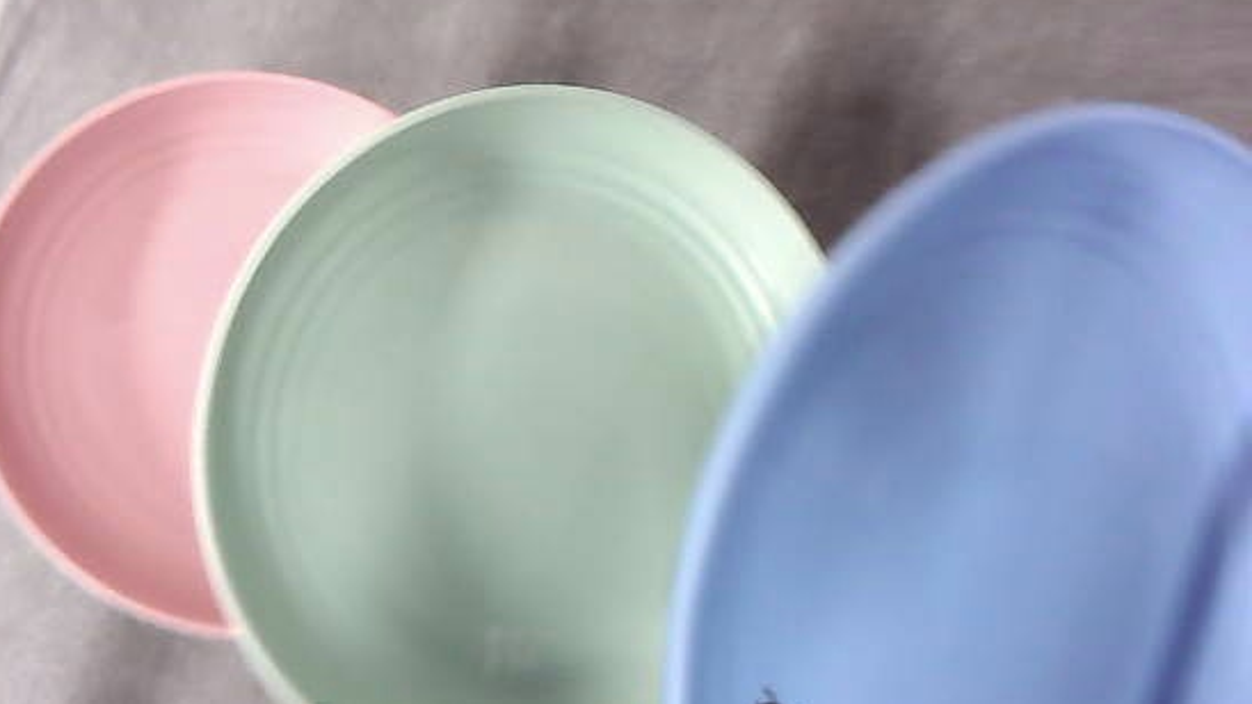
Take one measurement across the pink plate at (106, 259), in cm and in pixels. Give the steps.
Actual size ≈ 17.9 cm
Opposite edges: (59, 566), (219, 75)
Size in pixels = √((219 - 59)² + (566 - 75)²) = 516 px
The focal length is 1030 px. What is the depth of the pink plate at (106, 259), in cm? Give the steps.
Distance from the camera = focal length · actual size / size in pixels = 1030 · 17.9 / 516 = 35.7 cm
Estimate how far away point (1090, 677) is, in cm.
24.5
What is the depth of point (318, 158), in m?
0.374
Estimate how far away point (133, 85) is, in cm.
61.9
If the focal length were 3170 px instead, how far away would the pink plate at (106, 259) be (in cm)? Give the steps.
Distance from the camera = focal length · actual size / size in pixels = 3170 · 17.9 / 516 = 110.0 cm
